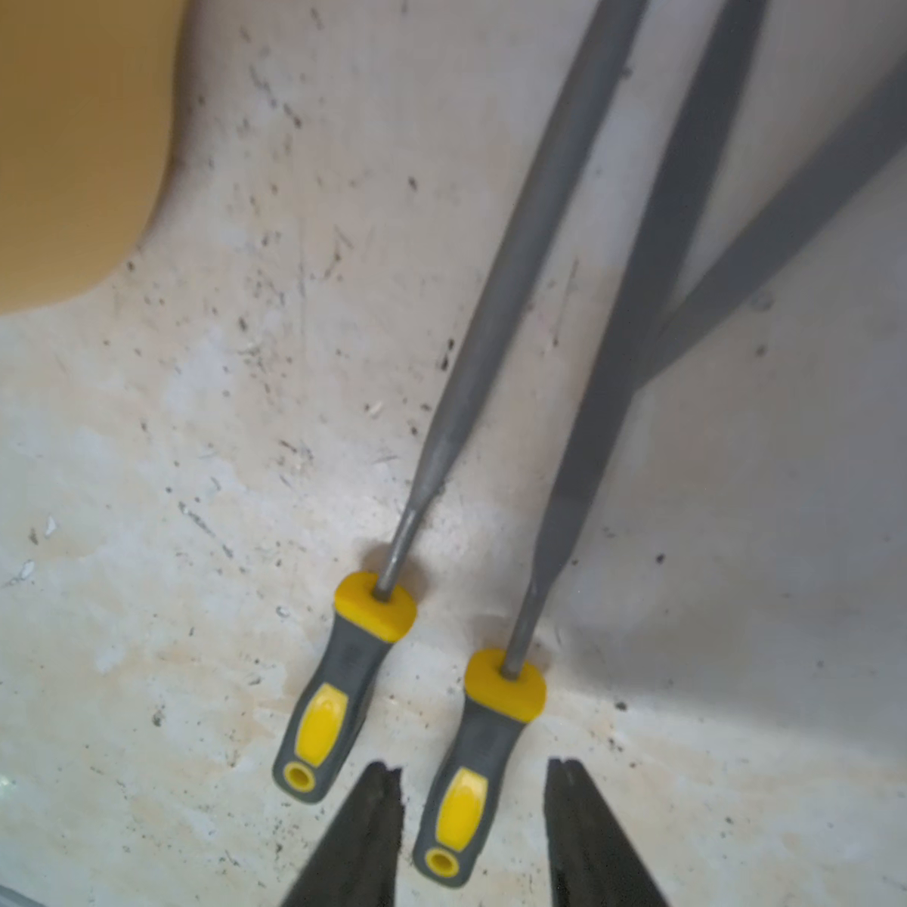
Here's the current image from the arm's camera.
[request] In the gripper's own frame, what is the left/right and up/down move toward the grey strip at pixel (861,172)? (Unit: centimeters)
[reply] Move the gripper 4.8 centimeters right and 9.1 centimeters up.
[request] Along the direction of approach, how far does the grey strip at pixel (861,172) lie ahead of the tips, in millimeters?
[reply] 12 millimeters ahead.
